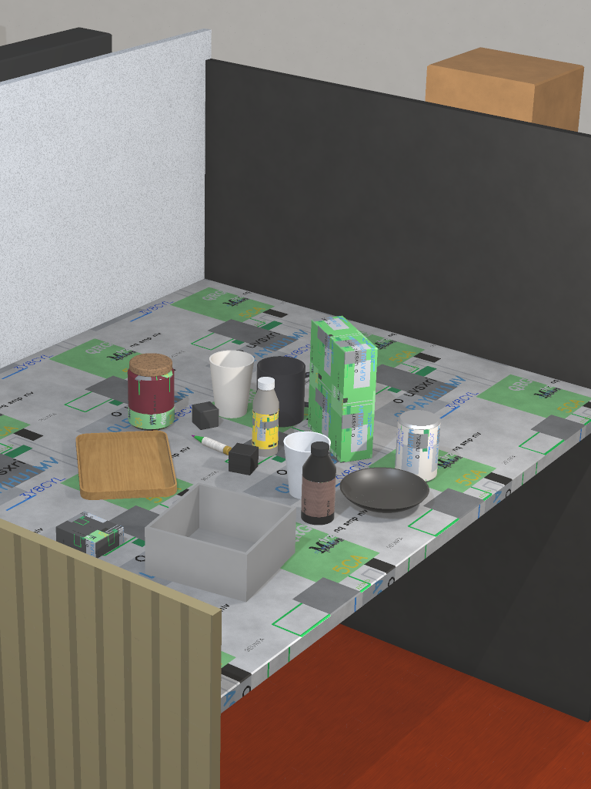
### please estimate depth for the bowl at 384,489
about 2.93 m

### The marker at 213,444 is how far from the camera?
about 3.05 m

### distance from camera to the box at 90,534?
about 2.71 m

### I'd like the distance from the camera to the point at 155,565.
about 2.64 m

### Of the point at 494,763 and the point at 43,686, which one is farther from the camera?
the point at 494,763

